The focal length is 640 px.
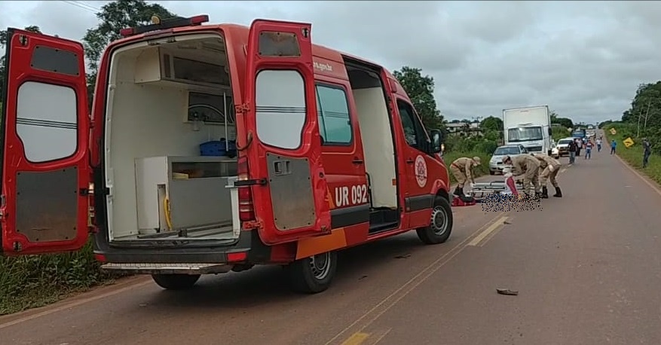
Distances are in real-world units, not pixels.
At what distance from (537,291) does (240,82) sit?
3677 mm

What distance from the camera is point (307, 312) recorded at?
5.96m

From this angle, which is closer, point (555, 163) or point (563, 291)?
point (563, 291)

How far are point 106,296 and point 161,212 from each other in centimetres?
124

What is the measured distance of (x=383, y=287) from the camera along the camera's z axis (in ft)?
22.8

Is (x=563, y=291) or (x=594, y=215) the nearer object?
(x=563, y=291)

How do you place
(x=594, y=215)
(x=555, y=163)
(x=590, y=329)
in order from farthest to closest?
1. (x=555, y=163)
2. (x=594, y=215)
3. (x=590, y=329)

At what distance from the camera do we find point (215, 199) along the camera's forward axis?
7.79 meters

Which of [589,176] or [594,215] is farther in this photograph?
[589,176]

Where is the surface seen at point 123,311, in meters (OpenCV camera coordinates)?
(-2.10, 1.41, 6.45)

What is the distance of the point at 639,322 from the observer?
213 inches

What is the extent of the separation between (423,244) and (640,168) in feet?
90.0

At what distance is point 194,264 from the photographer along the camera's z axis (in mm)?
5914

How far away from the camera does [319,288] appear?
6.71 metres

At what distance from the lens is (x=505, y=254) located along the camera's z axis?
28.7ft

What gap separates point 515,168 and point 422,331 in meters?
12.8

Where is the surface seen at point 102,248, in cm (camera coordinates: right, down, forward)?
(-229, 77, 639)

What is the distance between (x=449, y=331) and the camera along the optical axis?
5.25 metres

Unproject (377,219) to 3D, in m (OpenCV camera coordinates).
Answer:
(0.62, 0.62, 8.32)

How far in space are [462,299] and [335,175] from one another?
184 cm

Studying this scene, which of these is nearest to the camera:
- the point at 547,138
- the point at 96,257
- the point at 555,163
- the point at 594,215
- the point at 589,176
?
the point at 96,257

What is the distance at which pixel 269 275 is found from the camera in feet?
26.0

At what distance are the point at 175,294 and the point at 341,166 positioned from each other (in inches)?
92.5
